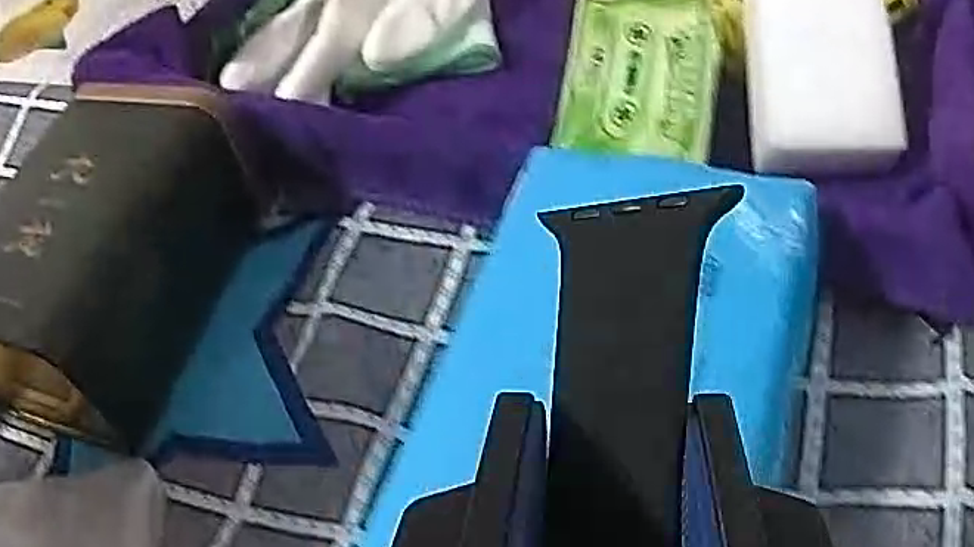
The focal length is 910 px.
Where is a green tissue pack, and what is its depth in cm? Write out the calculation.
Position in the image: (641, 68)
Opposite edges: (567, 58), (720, 83)
Span in the image = sqrt((720 - 567)^2 + (83 - 58)^2) = 155 px
Real span ≈ 5.5 cm
Depth = focal length * real span / span in the image = 910 * 5.5 / 155 = 32.3 cm
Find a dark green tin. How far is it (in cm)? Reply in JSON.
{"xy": [93, 279], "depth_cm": 24.8}
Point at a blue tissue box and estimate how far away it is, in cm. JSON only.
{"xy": [741, 251], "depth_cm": 23.6}
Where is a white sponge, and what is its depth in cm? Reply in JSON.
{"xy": [816, 59], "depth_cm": 31.1}
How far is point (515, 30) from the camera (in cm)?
40.9
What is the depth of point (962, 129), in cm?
29.1
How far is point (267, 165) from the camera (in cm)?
33.1
